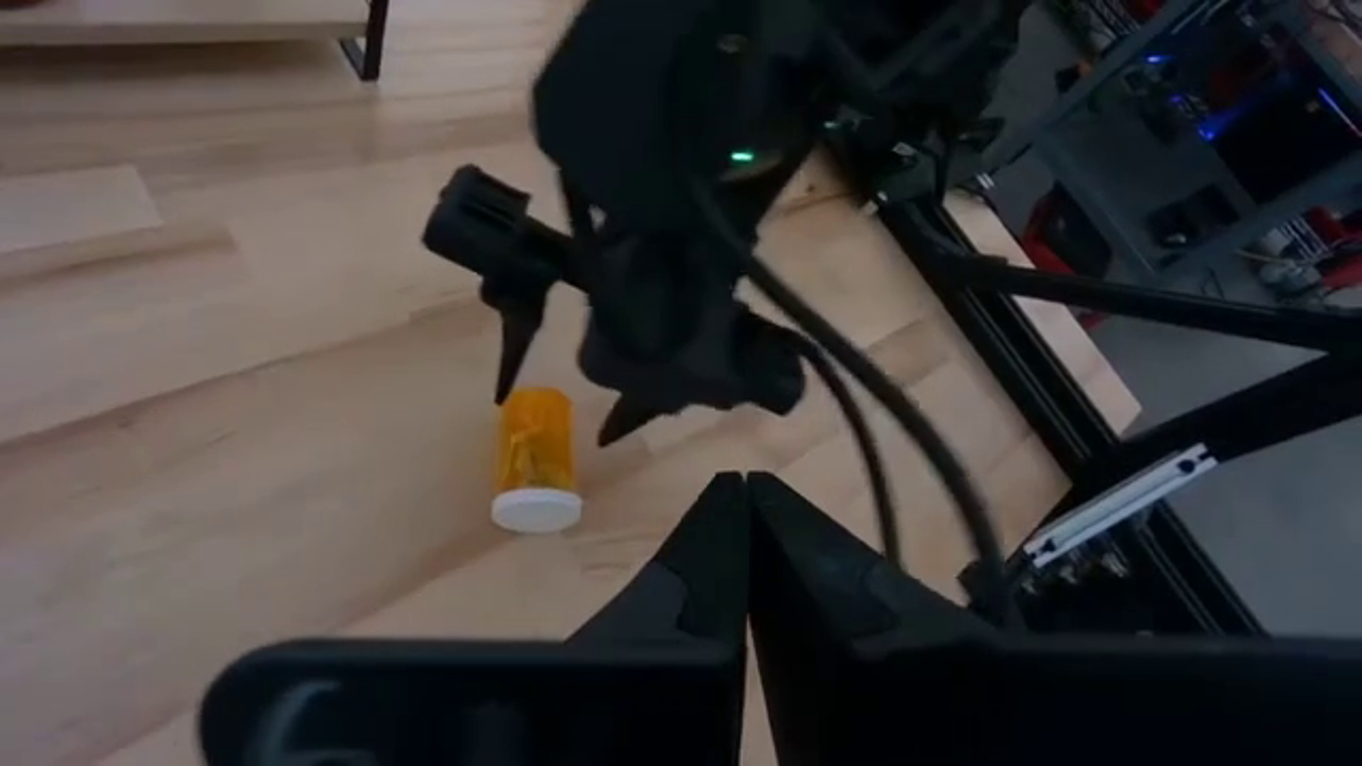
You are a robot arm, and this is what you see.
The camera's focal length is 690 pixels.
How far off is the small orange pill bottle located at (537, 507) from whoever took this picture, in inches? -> about 13.5 inches
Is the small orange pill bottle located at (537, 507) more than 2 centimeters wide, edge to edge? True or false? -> true
